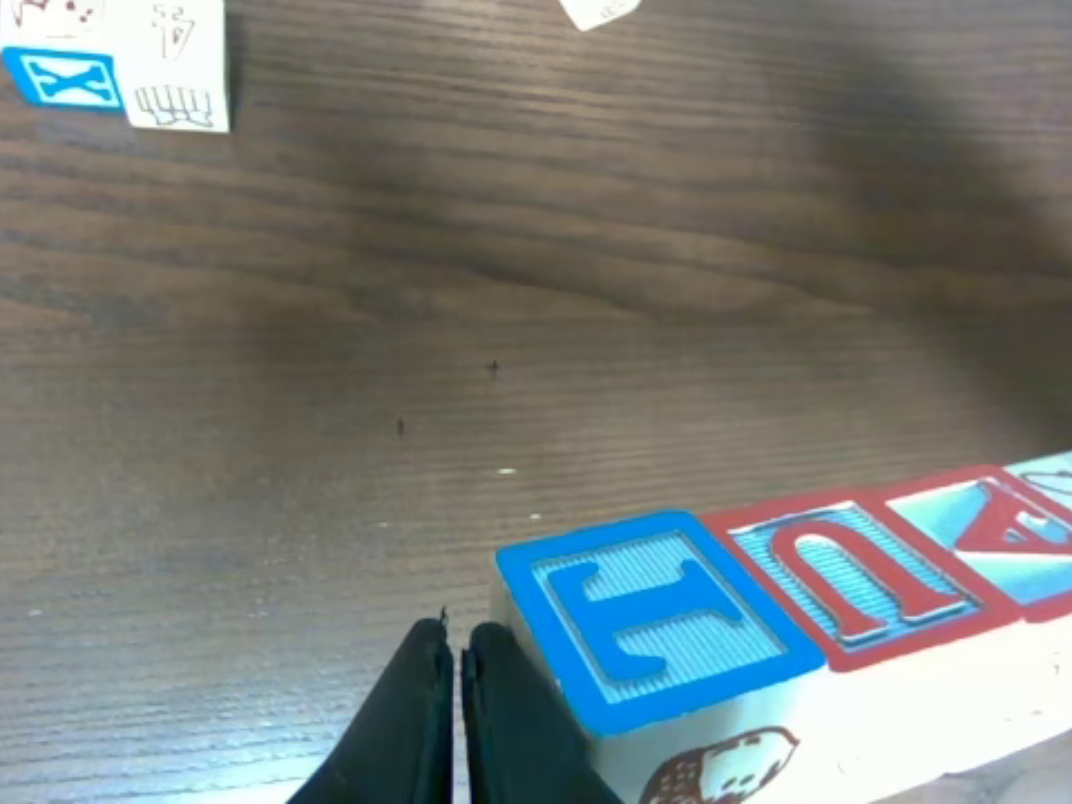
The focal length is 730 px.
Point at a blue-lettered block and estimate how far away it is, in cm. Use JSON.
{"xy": [63, 79], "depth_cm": 21.4}
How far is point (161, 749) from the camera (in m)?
0.205
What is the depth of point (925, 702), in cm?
9.1
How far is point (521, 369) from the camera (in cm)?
25.1
